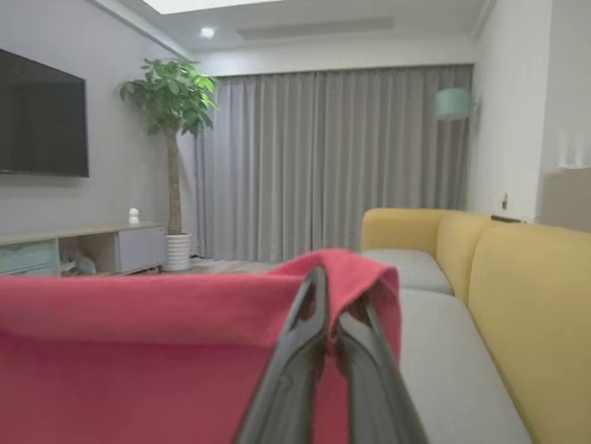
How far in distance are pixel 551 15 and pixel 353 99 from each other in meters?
2.24

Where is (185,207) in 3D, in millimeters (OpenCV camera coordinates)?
(-1208, -158, 4015)

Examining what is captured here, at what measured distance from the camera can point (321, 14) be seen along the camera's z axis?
320.4cm

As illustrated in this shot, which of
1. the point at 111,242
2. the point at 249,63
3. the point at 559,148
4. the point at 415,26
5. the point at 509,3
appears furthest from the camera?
the point at 249,63

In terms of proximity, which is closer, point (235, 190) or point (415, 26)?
point (415, 26)

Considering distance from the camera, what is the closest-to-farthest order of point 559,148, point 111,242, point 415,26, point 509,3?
point 559,148, point 509,3, point 111,242, point 415,26

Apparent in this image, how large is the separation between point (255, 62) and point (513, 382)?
381.1 centimetres

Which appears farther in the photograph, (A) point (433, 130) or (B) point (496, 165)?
(A) point (433, 130)

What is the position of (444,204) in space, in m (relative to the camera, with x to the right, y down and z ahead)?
(1.497, -0.174, 3.405)

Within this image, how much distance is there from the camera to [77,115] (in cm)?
261.9

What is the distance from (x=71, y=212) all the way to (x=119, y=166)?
0.62 m

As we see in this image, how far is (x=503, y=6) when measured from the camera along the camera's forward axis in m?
2.32

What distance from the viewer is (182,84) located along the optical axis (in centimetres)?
316.3

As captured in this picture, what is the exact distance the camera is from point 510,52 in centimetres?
209.1

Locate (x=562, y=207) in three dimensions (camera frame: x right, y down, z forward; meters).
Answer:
(1.054, -0.063, 1.279)

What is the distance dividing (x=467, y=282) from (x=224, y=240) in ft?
9.99

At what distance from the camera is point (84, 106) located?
8.772ft

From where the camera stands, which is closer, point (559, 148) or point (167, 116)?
point (559, 148)

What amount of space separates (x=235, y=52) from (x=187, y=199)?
1.66 meters

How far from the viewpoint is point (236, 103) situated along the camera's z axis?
398.7cm

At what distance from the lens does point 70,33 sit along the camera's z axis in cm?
268.5

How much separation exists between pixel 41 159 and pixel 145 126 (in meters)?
1.19

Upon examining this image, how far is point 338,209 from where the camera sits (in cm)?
371.1
